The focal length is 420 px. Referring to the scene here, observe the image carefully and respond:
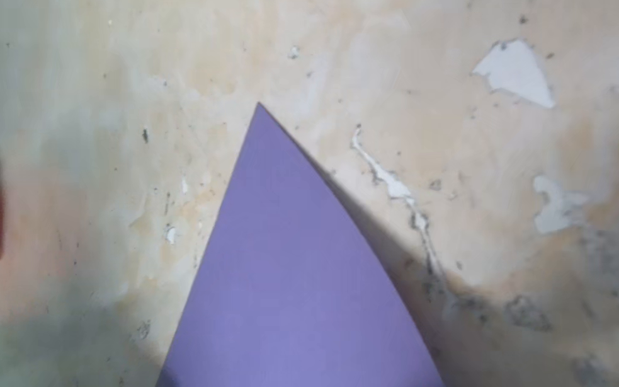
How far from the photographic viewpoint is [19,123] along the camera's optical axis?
1.225 feet

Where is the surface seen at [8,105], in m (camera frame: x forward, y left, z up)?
(0.393, 0.212, 0.055)

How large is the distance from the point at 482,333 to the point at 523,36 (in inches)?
2.50

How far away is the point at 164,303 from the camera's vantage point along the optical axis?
21.2 cm

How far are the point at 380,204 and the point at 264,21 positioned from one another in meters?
0.077

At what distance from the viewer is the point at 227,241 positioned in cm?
17.3

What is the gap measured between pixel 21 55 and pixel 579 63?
1.243 ft

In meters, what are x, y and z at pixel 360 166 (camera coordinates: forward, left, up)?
(0.124, -0.016, 0.007)

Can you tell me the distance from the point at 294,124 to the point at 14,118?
30.8 centimetres

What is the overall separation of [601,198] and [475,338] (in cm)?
4.2

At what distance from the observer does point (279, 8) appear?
153 millimetres

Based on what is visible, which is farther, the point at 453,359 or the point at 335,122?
the point at 335,122

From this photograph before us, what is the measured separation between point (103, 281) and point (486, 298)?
229 millimetres

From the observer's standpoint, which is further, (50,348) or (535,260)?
(50,348)

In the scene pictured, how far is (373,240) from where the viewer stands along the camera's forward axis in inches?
4.67

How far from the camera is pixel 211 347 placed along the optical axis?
0.588 feet

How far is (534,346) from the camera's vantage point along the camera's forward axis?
8.2 cm

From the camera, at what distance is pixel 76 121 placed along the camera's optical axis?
0.289 metres

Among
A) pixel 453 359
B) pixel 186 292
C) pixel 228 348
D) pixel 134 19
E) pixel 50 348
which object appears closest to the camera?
pixel 453 359

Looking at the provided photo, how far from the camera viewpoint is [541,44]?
0.282 ft

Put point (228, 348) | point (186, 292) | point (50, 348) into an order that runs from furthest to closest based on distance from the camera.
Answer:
point (50, 348)
point (186, 292)
point (228, 348)

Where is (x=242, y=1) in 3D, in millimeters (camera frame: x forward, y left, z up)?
(169, 20, 61)

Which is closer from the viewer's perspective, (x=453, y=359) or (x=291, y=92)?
(x=453, y=359)
